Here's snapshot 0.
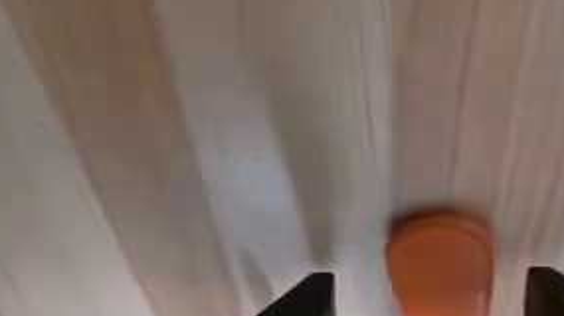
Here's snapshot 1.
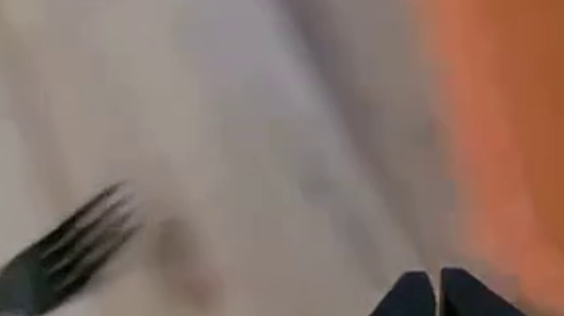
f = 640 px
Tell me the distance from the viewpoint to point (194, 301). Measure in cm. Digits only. 20
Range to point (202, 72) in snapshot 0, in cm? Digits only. 9
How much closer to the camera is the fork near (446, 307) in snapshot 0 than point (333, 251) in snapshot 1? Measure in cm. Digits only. 9
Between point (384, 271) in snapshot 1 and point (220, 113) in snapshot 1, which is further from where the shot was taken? point (220, 113) in snapshot 1
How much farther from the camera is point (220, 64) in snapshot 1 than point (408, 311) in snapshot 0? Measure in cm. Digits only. 12
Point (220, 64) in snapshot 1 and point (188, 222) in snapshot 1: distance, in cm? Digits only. 6
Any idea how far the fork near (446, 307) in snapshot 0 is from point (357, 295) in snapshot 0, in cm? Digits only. 2
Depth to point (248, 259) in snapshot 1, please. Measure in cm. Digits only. 20
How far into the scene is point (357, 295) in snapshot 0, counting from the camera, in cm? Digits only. 12
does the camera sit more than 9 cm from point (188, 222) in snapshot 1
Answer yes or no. Yes.
